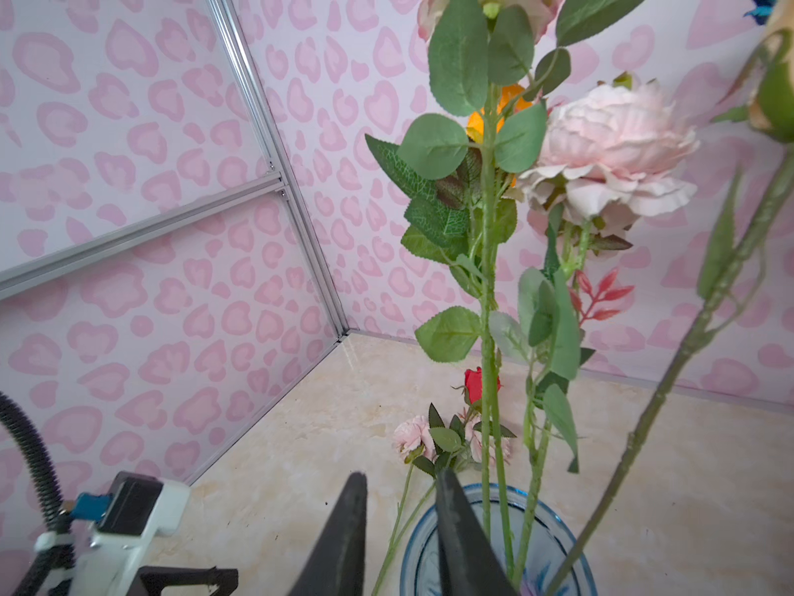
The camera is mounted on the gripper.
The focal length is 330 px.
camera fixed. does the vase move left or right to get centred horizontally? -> Left
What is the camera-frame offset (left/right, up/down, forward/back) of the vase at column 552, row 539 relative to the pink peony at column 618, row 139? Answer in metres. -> 0.003 m left, 0.190 m down, 0.052 m forward
